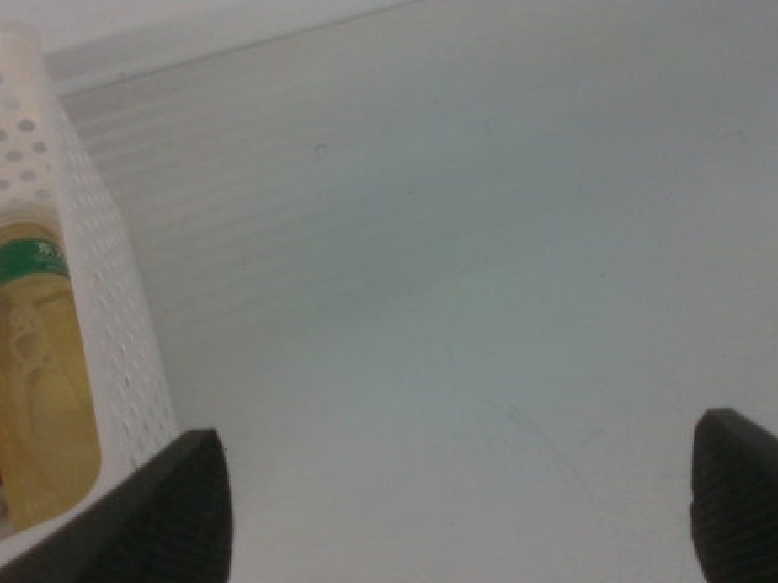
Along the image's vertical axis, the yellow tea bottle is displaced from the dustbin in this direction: down.
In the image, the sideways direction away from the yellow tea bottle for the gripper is right.
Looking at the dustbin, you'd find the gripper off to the right in this shot.
